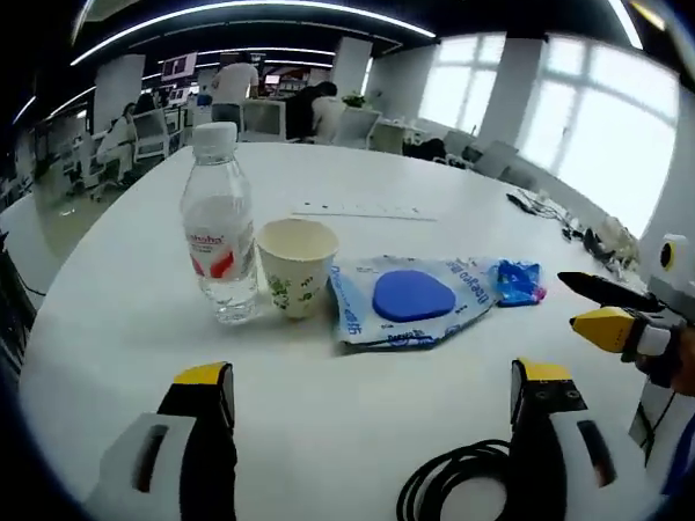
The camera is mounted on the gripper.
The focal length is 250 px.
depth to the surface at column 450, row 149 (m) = 2.500
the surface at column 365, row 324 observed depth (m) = 0.234
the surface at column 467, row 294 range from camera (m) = 0.292
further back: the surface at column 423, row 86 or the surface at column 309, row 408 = surface at column 423, row 86
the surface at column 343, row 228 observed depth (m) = 0.398
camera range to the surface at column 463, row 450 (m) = 0.141
